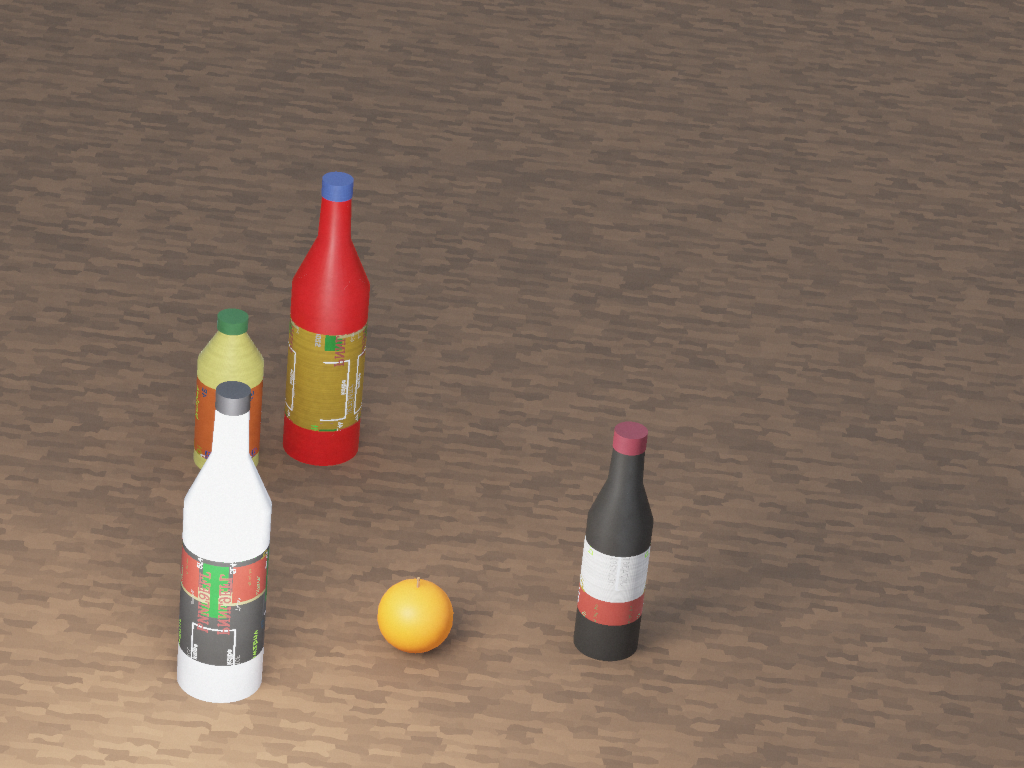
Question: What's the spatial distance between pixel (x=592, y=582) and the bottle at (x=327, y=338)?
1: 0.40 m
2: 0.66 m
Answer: 1

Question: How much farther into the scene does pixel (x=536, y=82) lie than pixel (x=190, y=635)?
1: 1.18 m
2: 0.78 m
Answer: 1

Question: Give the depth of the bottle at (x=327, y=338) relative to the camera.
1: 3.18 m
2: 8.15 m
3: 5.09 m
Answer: 1

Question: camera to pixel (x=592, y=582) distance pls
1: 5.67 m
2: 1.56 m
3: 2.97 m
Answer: 3

